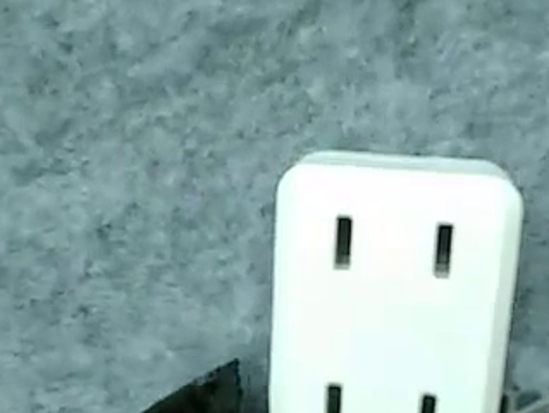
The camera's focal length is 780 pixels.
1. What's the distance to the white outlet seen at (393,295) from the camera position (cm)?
10.0
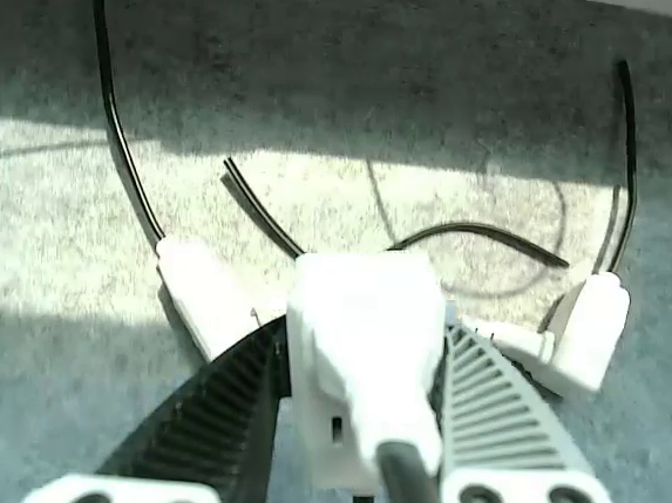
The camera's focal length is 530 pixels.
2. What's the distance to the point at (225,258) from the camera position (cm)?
22.9
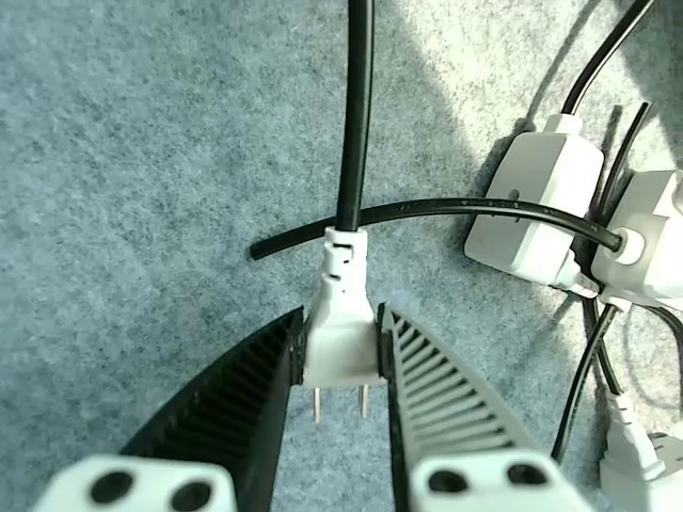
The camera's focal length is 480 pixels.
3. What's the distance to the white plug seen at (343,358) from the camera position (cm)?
12.5
